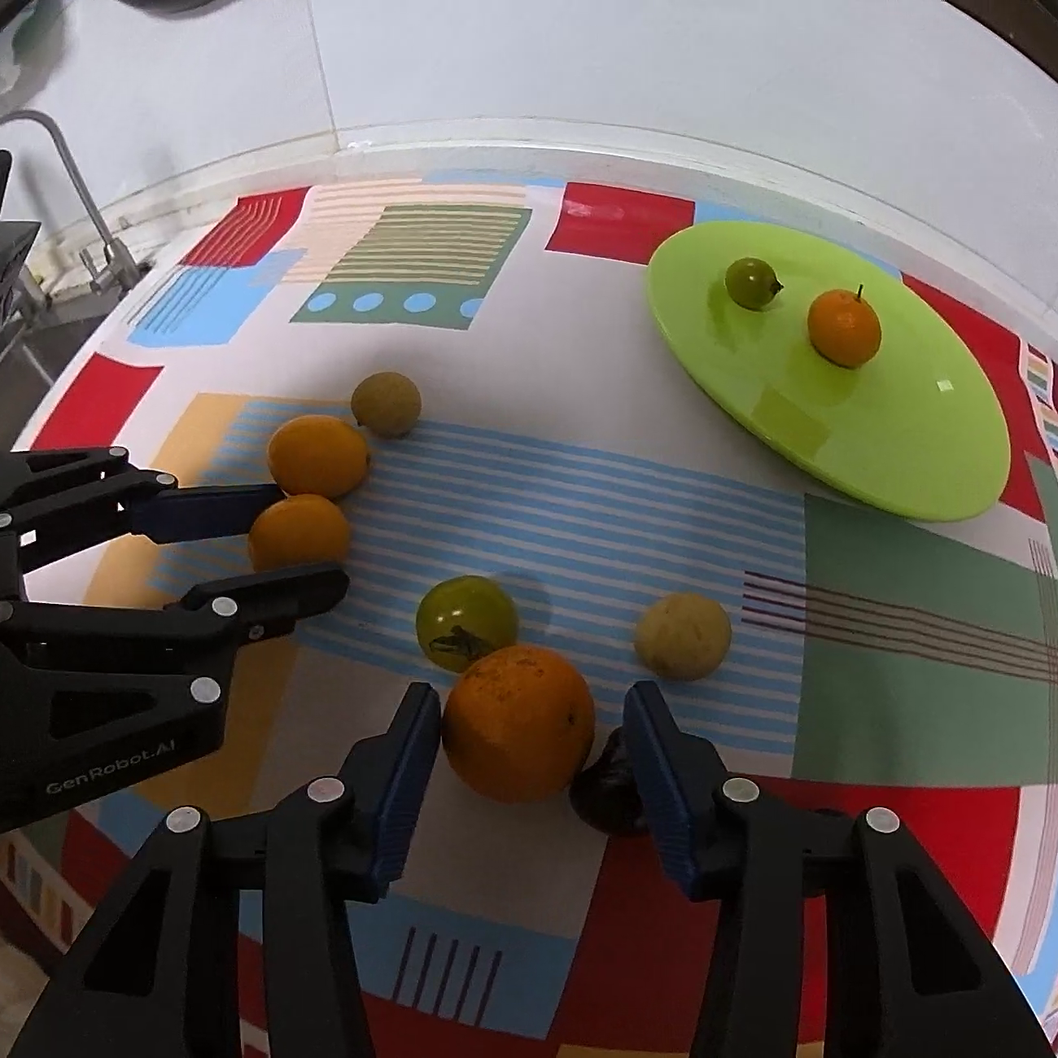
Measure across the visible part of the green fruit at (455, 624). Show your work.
Real size: about 2.8 cm
Endpoints: (419, 644), (509, 596)
Size in the image = sqrt((509 - 419)^2 + (644 - 596)^2) = 102 px
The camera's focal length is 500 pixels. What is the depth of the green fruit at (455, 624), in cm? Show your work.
Depth = focal length * real size / size in the image = 500 * 2.8 / 102 = 13.7 cm
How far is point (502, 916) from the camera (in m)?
0.118
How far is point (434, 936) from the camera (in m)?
0.115
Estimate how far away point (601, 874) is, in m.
0.123
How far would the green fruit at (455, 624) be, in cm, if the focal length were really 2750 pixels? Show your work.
Depth = focal length * real size / size in the image = 2750 * 2.8 / 102 = 75.5 cm
